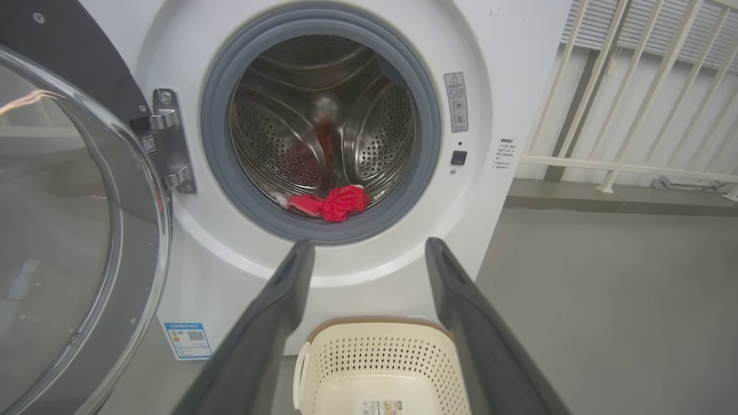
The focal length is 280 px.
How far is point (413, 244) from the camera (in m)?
0.515
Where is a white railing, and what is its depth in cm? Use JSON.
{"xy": [652, 123], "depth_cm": 147.0}
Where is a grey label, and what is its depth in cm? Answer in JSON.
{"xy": [454, 78], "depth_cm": 38.4}
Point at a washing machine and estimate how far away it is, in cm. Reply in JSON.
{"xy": [196, 110], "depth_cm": 36.1}
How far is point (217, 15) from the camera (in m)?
0.312
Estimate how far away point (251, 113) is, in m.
0.709
